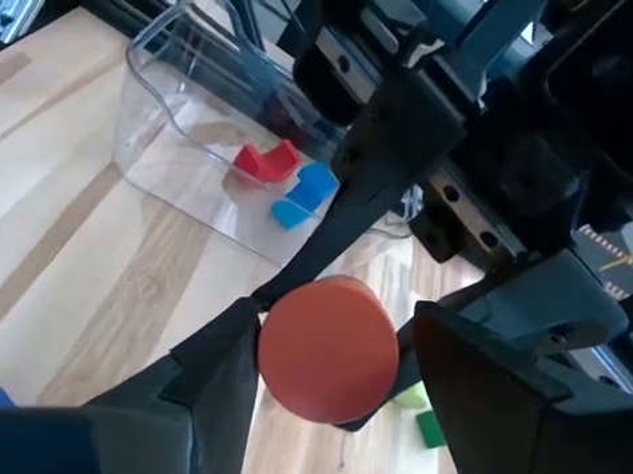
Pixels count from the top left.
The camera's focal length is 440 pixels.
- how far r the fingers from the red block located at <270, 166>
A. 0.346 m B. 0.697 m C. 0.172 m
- A.
